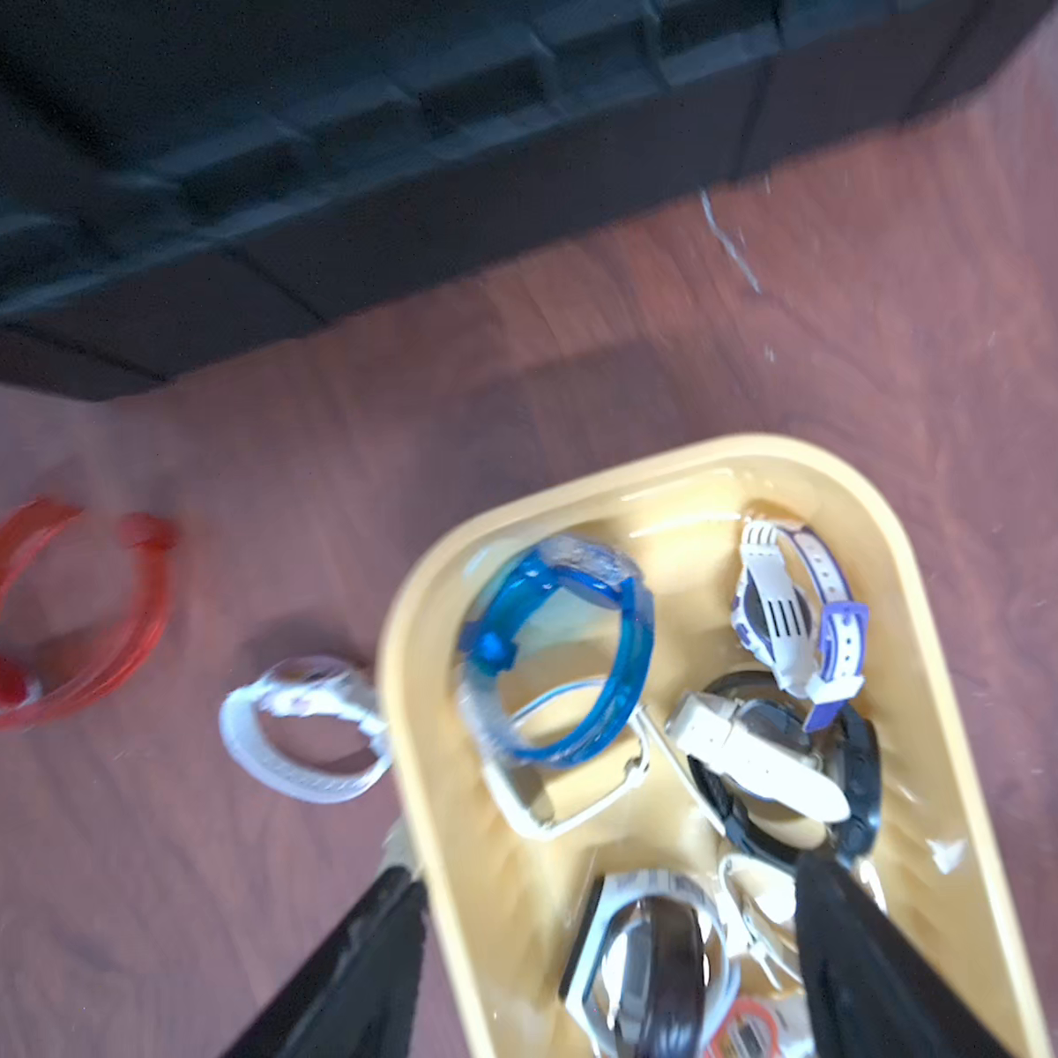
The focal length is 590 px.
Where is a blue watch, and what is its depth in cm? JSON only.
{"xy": [572, 563], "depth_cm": 22.0}
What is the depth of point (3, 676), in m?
0.238
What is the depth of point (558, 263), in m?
0.248
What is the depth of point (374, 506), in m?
0.251
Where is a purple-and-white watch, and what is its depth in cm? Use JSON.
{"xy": [808, 648], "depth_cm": 21.0}
